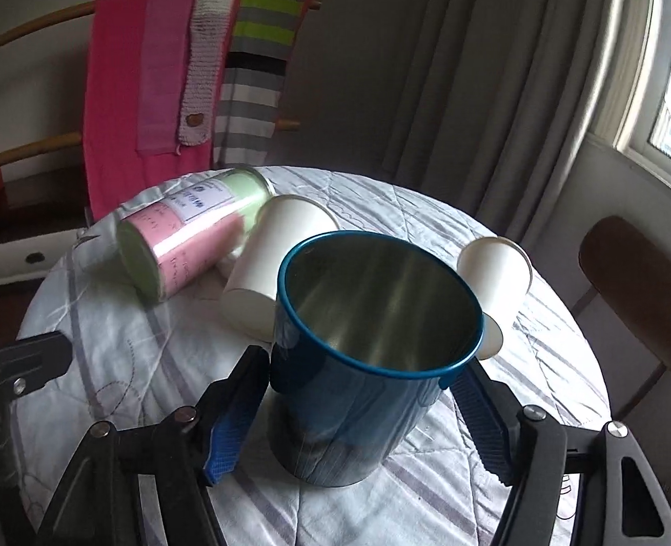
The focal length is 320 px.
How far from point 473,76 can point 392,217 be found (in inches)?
30.57

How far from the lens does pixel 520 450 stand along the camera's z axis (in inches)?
2.39

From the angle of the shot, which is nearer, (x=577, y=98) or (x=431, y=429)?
(x=431, y=429)

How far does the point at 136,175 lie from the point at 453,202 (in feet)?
3.510

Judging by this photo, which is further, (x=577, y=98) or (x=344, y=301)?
(x=577, y=98)

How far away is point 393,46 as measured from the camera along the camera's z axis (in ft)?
3.702

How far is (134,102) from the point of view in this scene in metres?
0.732

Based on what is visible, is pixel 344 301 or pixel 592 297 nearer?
pixel 344 301

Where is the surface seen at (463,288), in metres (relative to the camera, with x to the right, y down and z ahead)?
(0.044, 0.005, 0.103)

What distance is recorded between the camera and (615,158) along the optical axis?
0.499 meters

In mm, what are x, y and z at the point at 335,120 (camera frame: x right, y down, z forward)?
(-8, -659, 1262)

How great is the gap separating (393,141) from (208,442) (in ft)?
4.158

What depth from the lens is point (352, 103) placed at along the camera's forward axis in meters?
1.240

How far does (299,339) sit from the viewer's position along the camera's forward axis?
0.081 metres

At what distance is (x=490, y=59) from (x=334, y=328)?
1.001 meters

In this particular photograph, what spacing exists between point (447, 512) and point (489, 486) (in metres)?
0.032

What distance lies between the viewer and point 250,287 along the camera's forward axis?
0.574 feet

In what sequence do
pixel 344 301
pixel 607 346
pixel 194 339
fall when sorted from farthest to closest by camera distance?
pixel 607 346, pixel 194 339, pixel 344 301

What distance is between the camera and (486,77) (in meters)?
0.751

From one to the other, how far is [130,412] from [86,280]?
133 mm

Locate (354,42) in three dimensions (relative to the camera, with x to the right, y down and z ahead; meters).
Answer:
(0.062, -0.969, 1.075)

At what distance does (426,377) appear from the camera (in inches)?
2.98

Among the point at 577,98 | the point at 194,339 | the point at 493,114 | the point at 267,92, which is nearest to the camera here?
the point at 194,339
